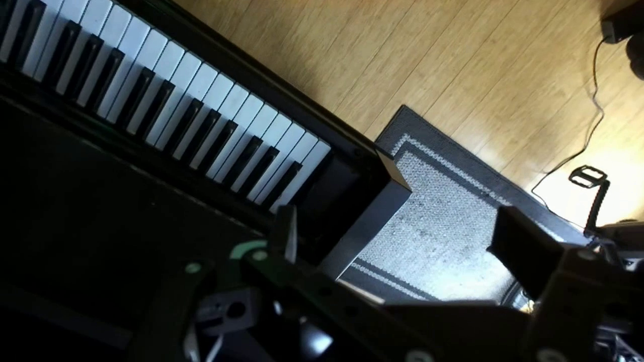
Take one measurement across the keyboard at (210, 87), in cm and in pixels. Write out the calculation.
True size: about 19.2 cm
Edges: (165, 161), (235, 47)
Size in the image = sqrt((235 - 165)^2 + (161 - 47)^2) = 134 px
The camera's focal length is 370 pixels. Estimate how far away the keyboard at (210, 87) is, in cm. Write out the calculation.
Distance = focal length * true size / size in the image = 370 * 19.2 / 134 = 53.0 cm
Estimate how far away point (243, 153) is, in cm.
54.7
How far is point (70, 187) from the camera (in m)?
0.462
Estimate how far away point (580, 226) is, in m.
1.623
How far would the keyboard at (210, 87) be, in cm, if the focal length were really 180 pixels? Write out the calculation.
Distance = focal length * true size / size in the image = 180 * 19.2 / 134 = 25.8 cm
